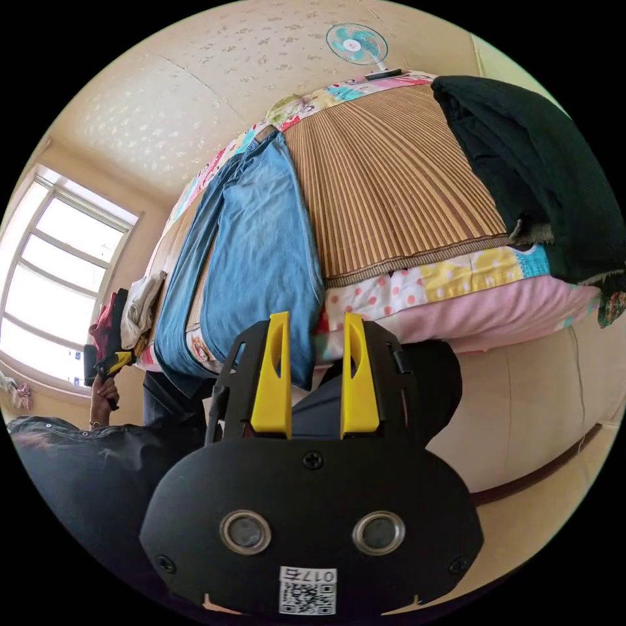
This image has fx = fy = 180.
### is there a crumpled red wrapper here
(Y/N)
N

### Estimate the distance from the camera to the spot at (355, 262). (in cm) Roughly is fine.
Close to 21 centimetres.

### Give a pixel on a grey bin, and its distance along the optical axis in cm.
The camera can't see the grey bin from here.

